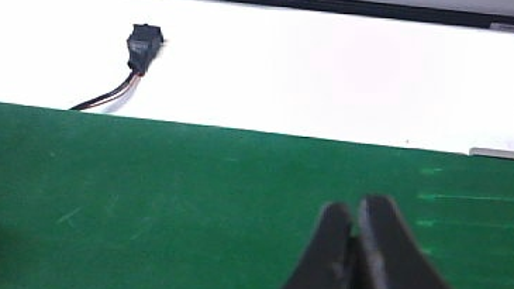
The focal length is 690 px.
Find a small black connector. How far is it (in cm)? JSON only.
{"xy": [147, 38], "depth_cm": 49.3}
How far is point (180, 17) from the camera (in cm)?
52.7
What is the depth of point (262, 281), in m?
0.31
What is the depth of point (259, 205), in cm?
33.8
